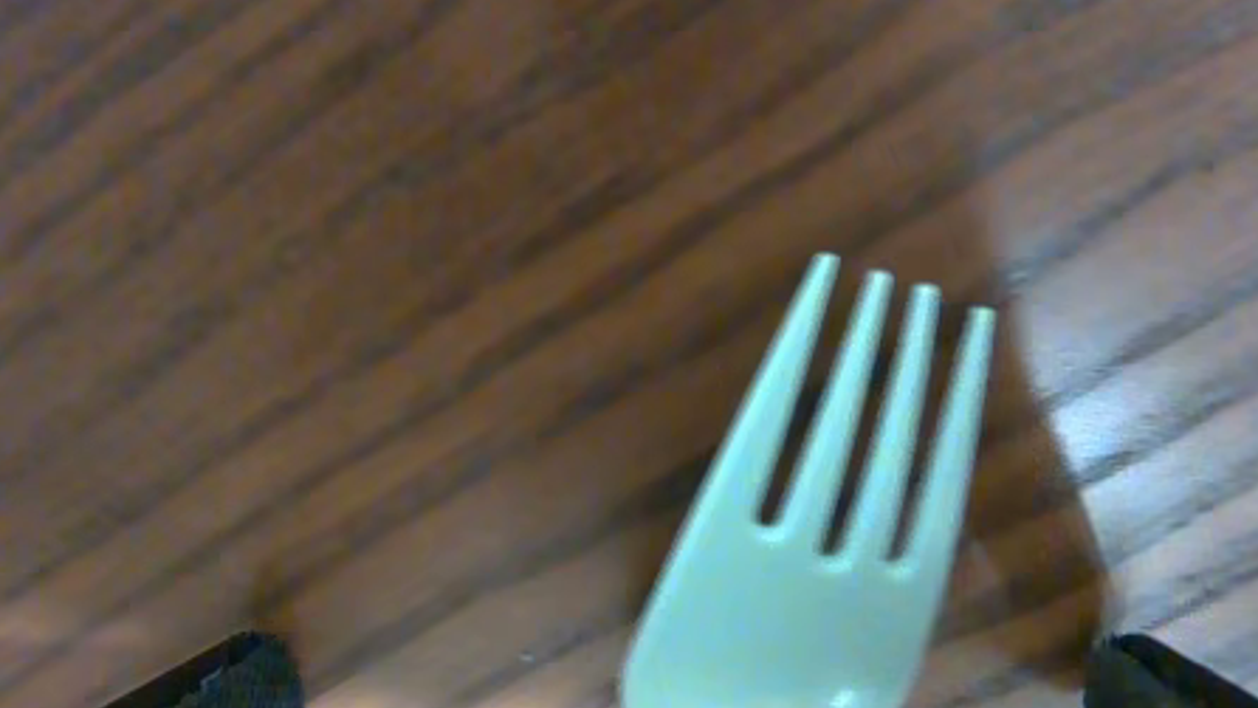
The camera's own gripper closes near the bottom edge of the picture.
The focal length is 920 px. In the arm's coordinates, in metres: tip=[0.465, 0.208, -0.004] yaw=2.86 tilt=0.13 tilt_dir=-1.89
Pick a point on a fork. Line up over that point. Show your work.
Fork: pixel (779, 641)
Going straight down, the gripper lands at: (668, 683)
Offset right in the picture ~ 0.011 m
Offset up in the picture ~ 0.007 m
Picture right, in the arm's axes = (cos(yaw), sin(yaw)) = (cos(2.86), sin(2.86)) = (-0.961, 0.278)
Picture up, in the arm's axes = (-sin(yaw), cos(yaw)) = (-0.278, -0.961)
Move = offset right * picture right + offset up * picture up = 0.011 * (-0.961, 0.278) + 0.007 * (-0.278, -0.961) = (-0.013, -0.004) m
Goal = tip + move = (0.465, 0.208) + (-0.013, -0.004) = (0.452, 0.204) m
Length of the move = sqrt((-0.013)**2 + (-0.004)**2) = 0.014 m
Lined up already (within 0.02 m)? 0.014 < 0.02, so yes
